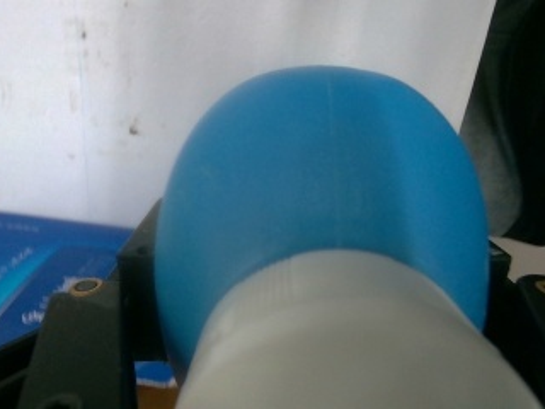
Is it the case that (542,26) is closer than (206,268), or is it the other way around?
(206,268)

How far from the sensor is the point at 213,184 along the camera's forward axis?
0.08 meters

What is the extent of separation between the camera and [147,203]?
1.021ft

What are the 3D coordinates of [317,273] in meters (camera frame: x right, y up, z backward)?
(0.008, -0.012, -0.067)

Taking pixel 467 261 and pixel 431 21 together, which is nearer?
pixel 467 261

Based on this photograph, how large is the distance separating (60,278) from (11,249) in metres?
0.06

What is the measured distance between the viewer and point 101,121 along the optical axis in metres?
0.29

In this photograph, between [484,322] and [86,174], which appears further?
[86,174]

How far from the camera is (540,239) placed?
0.44m

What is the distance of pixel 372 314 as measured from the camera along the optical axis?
0.06m

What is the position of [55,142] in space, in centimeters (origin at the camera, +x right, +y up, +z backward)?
(-17.6, 5.0, -29.1)

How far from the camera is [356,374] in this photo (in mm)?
49

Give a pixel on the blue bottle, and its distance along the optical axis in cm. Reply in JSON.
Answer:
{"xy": [324, 186], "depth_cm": 7.8}

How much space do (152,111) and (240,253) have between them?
239 millimetres

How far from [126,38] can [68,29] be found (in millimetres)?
42

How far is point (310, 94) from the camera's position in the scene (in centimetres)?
8.8

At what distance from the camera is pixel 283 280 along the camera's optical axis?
67 millimetres
